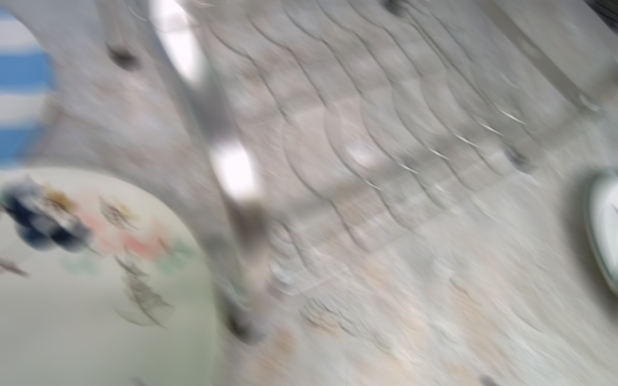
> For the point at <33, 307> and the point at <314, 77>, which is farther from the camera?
The point at <314, 77> lies farther out.
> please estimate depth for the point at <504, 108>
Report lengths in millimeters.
Somewhere near 378 millimeters.
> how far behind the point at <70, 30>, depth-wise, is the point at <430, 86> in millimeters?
It's 79 millimeters farther away.
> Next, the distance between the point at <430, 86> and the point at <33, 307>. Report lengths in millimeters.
Roughly 373 millimeters.
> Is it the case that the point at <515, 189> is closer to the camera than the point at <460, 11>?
Yes
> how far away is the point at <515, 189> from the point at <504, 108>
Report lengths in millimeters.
It comes to 102 millimeters.
